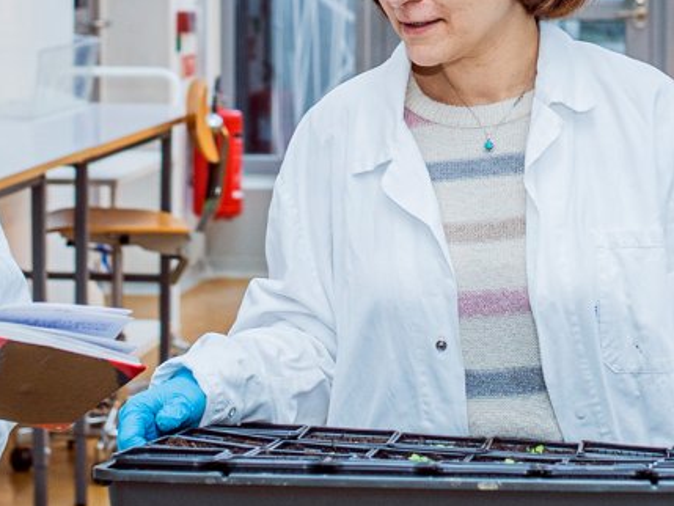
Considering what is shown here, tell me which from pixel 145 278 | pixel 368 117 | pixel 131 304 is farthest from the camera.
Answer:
pixel 131 304

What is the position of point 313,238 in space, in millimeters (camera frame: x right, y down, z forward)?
(-20, -13, 1954)

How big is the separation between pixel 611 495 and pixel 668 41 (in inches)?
272

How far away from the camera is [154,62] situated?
7456 millimetres

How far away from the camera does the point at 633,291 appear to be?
1850 millimetres

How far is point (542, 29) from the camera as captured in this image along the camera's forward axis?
6.54 feet

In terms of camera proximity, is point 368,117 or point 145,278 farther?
point 145,278

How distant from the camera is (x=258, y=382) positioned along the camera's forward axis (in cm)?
185

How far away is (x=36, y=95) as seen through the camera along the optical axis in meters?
5.90

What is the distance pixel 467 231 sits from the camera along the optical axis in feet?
6.23

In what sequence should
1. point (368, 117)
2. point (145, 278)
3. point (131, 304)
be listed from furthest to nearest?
point (131, 304) → point (145, 278) → point (368, 117)

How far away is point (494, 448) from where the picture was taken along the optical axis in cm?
160

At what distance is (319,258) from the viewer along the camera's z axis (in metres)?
1.95

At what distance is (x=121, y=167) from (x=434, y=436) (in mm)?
5022

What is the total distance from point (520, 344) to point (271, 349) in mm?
212

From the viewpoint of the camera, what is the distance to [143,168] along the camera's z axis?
22.0ft

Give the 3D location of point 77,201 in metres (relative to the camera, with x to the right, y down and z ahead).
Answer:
(-0.58, -0.11, 4.99)

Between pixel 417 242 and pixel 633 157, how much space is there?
20cm

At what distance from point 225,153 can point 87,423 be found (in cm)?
89

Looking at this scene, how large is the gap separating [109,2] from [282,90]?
1.15m

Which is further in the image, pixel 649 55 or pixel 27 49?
pixel 649 55

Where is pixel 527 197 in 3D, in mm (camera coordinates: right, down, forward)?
(162, -47, 1877)
